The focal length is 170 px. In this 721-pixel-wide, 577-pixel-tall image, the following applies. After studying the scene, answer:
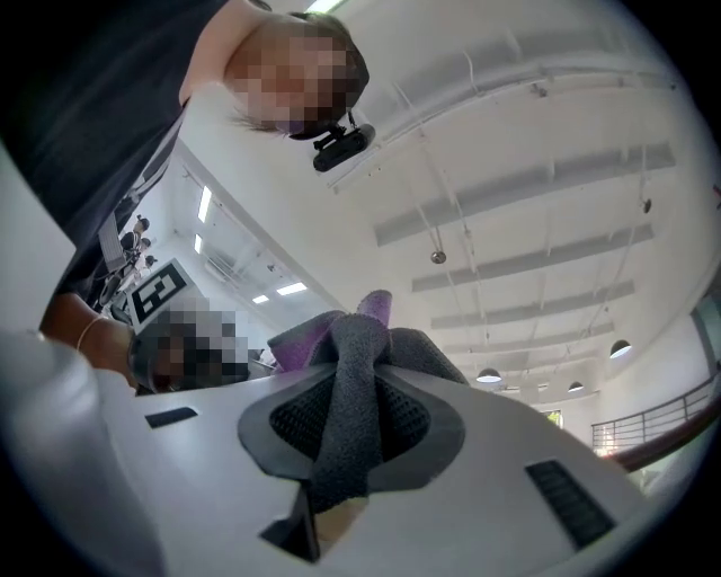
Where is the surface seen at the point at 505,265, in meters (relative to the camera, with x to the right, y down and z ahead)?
(2.852, -0.335, 2.634)

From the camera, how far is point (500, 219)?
6.848ft

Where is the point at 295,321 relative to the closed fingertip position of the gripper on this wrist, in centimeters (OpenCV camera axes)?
(-269.3, 170.0, 727.8)

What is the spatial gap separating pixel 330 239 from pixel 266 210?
916 millimetres

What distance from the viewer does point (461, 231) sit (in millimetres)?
2522

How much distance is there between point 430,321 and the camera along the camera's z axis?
4697 mm

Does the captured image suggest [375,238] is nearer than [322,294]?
No

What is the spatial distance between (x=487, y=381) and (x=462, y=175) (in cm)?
398.1

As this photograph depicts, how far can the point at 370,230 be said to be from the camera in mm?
3010

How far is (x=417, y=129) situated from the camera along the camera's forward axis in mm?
1440

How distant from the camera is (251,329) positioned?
19.588 feet

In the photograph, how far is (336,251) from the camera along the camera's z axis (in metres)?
2.34

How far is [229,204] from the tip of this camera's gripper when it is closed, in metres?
2.07

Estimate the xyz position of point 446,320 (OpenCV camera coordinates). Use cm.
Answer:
(256.7, 106.2, 442.0)

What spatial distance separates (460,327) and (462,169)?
3.88 metres

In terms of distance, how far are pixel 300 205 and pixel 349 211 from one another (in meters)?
0.93

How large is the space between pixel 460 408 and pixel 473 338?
580.2 cm

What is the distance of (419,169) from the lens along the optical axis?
197.0cm

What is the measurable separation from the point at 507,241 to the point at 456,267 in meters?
1.07

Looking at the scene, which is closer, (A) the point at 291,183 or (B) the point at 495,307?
(A) the point at 291,183

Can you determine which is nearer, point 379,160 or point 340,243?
point 379,160

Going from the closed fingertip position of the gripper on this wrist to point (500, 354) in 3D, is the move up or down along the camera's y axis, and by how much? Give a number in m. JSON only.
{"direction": "down", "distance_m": 2.254}

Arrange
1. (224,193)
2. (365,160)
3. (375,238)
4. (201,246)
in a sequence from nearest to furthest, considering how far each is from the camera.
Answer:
(224,193) → (365,160) → (375,238) → (201,246)

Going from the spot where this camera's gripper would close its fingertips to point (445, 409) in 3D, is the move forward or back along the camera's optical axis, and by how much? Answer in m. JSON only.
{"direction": "back", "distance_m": 0.035}

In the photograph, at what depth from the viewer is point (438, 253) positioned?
6.583 feet

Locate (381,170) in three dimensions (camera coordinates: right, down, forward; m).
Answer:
(0.348, -1.514, 2.050)

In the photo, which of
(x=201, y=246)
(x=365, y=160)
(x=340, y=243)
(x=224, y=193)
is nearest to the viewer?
(x=224, y=193)
